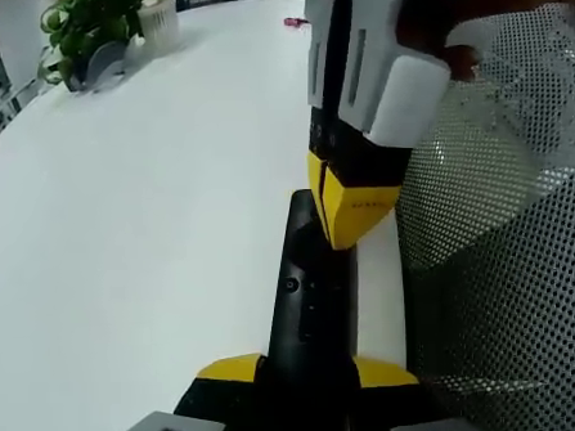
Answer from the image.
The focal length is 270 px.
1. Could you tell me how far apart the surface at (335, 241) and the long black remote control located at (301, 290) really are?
3.1 cm
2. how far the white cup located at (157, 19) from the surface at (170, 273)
54.0 cm
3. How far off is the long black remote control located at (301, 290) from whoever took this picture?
13.4 cm
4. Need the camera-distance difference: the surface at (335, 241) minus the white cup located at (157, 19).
-27.8 cm
